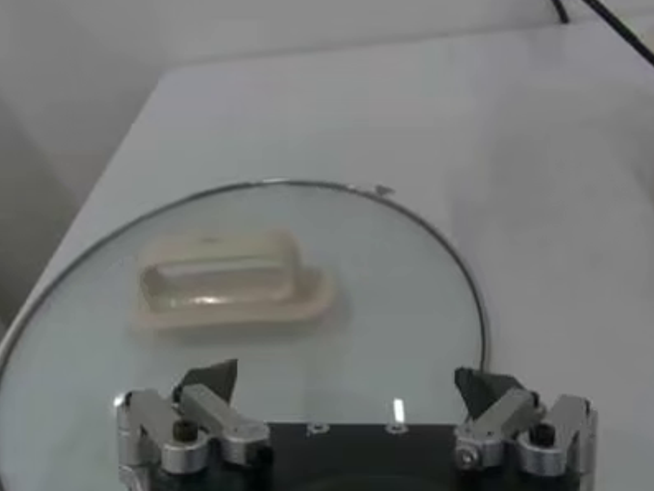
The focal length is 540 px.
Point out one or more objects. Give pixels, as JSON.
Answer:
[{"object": "glass lid", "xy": [424, 310]}]

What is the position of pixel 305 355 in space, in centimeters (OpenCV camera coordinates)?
(-1.2, 6.1, 30.2)

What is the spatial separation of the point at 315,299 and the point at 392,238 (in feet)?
0.313

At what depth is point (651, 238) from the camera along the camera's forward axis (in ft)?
1.116

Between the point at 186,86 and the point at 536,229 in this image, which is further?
the point at 186,86

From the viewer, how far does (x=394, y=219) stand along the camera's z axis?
1.230 ft

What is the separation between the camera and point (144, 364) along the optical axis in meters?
0.307

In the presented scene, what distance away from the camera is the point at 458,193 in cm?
39.5

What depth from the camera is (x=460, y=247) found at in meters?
0.354

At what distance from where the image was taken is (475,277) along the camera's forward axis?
13.06 inches

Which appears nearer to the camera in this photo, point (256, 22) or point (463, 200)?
point (463, 200)

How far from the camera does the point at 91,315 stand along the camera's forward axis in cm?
34.1

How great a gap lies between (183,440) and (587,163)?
364 millimetres

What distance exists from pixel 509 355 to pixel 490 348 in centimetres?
1.1

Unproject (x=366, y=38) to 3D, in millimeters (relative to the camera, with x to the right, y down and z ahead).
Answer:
(44, -231, 605)

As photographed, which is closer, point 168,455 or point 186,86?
point 168,455

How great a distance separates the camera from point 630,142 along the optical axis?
41.6cm

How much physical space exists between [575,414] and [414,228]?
215 millimetres
